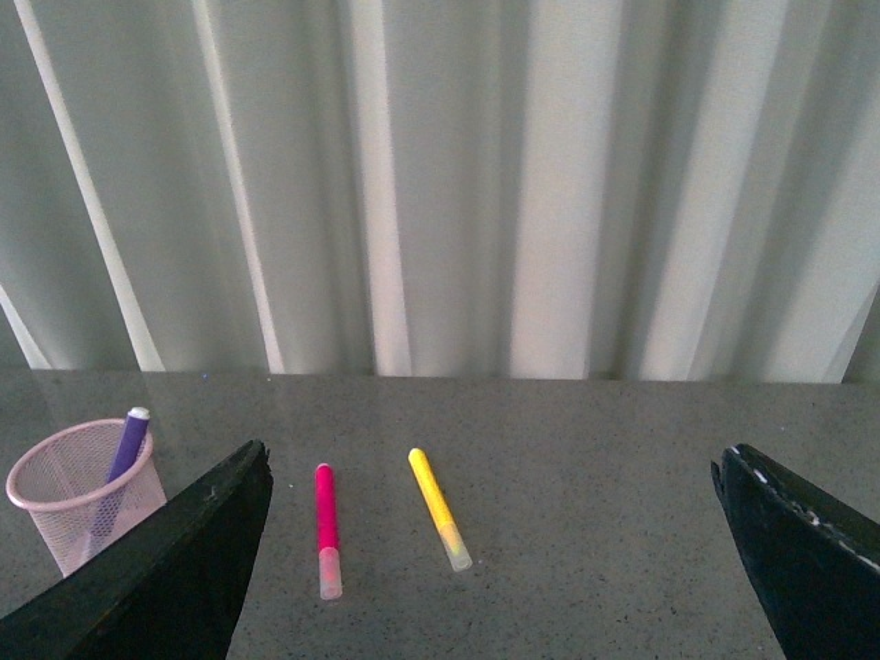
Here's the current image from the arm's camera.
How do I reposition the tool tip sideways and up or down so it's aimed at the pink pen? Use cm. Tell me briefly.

Correction is 10.3 cm to the left and 28.6 cm down.

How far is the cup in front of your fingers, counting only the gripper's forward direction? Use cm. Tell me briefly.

17.2 cm ahead.

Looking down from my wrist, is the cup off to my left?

yes

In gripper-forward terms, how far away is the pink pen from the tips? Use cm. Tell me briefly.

Estimated 24.3 cm.

